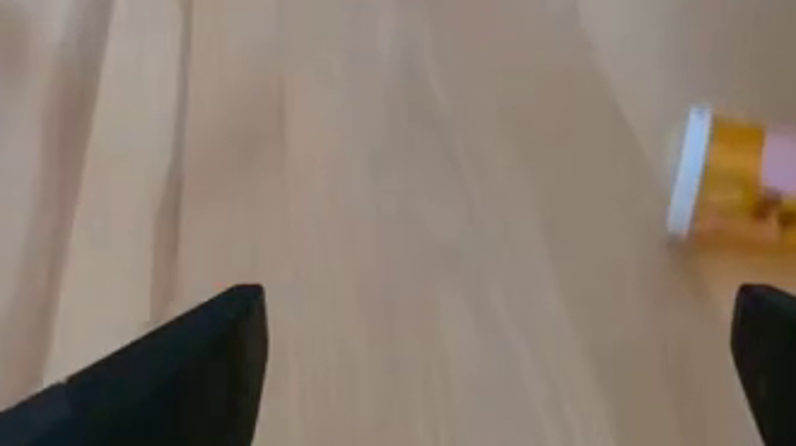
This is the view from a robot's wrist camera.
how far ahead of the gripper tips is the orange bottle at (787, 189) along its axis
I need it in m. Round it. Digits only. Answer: 0.13
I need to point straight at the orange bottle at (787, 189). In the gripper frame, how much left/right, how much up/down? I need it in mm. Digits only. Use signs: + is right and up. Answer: [+103, -33]
